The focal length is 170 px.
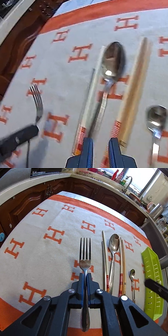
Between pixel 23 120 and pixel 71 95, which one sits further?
pixel 23 120

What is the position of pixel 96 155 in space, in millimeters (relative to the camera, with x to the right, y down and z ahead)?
(15, 88, 193)

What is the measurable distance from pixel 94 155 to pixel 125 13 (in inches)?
11.16

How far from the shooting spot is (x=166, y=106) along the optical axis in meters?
0.18

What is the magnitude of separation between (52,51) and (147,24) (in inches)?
8.76

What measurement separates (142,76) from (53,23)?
35.9 cm

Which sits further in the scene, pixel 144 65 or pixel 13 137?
pixel 144 65

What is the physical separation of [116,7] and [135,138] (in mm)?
304

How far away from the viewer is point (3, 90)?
51.9cm

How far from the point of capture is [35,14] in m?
0.62

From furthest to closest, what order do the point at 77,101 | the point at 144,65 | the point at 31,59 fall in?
the point at 31,59, the point at 77,101, the point at 144,65

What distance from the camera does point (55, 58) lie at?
0.36 meters

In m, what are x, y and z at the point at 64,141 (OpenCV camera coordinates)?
(-0.029, 0.082, 0.230)

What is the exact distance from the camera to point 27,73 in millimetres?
394

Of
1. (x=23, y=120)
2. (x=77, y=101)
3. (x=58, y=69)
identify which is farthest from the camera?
(x=58, y=69)

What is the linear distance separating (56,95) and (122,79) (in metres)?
0.12

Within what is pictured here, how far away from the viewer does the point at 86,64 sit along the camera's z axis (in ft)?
0.97

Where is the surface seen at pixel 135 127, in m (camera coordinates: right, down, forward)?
(0.061, 0.051, 0.187)

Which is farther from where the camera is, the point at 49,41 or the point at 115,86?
the point at 49,41

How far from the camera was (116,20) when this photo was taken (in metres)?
0.33

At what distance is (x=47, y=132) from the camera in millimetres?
257

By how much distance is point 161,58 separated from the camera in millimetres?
221

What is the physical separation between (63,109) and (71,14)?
31.1cm
